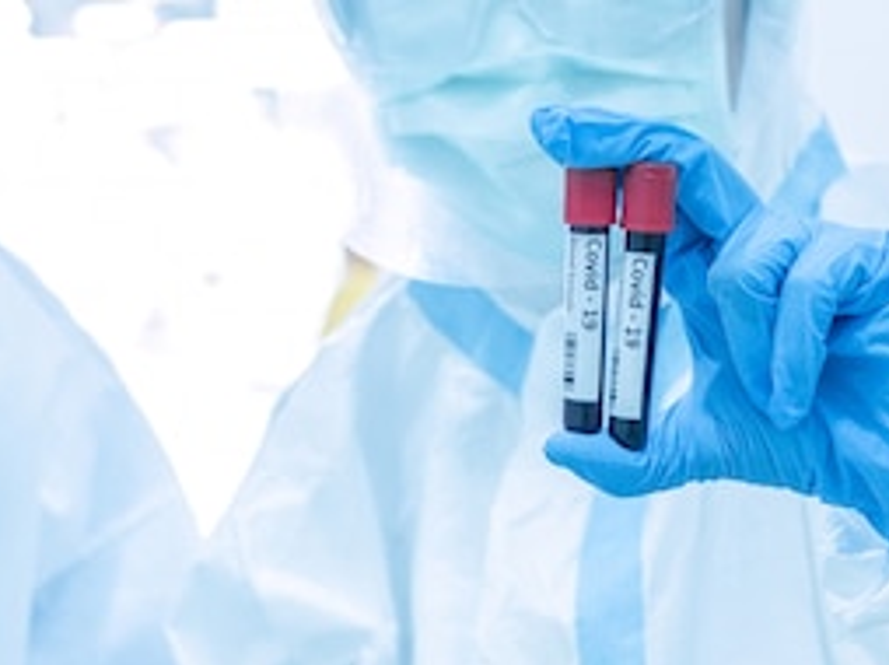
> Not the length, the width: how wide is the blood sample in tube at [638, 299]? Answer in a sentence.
The span of the blood sample in tube at [638, 299] from edge to edge is 1.4 cm.
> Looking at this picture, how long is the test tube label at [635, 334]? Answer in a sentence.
Judging from the image, the test tube label at [635, 334] is about 5.4 cm long.
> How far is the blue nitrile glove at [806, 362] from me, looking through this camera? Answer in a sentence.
From the lens, the blue nitrile glove at [806, 362] is about 111.6 cm away.
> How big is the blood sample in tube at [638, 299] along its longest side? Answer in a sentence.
The true length of the blood sample in tube at [638, 299], not its pixel size, is 9.2 cm.
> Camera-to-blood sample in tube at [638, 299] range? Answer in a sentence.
Seen from the camera, the blood sample in tube at [638, 299] lies at a depth of 113.6 cm.
